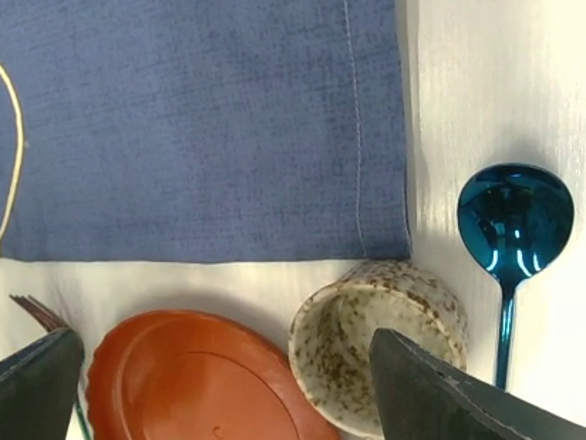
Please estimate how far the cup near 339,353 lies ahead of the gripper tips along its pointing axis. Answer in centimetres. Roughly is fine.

6 cm

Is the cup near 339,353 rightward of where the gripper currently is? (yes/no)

yes

